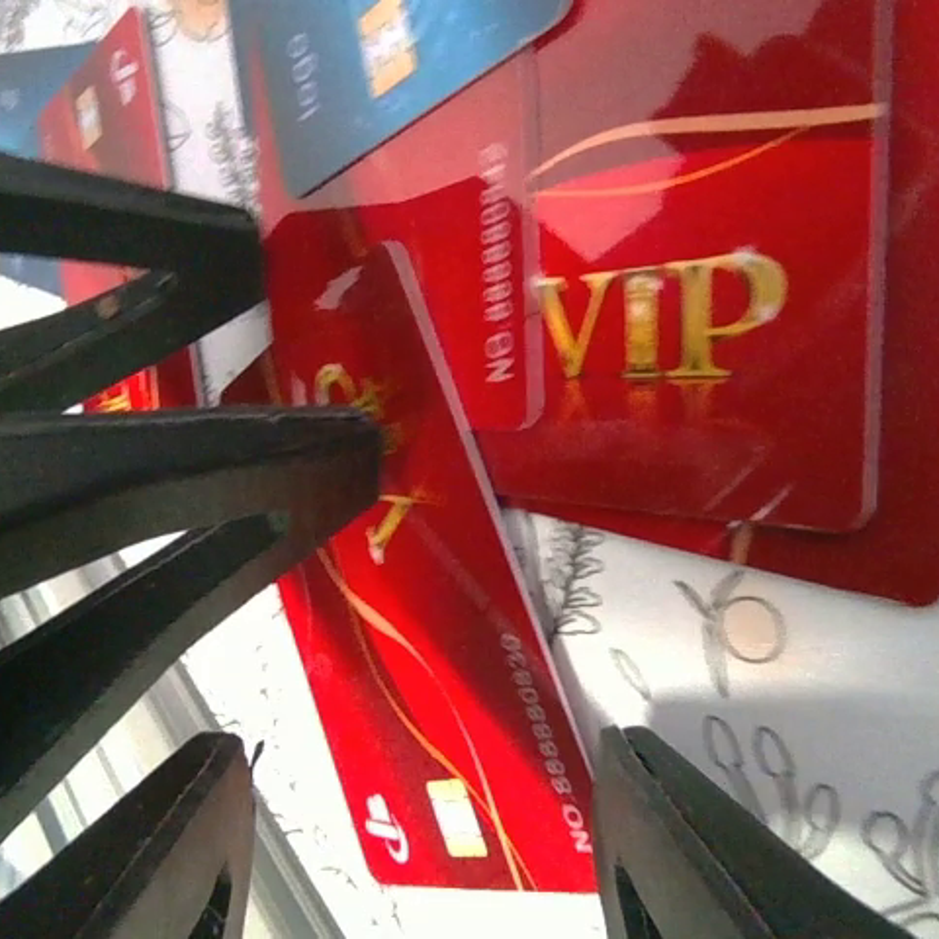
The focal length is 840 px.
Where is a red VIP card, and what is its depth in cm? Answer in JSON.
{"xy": [709, 167], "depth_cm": 7.9}
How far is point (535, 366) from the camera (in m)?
0.097
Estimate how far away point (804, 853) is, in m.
0.082
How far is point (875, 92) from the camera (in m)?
0.068
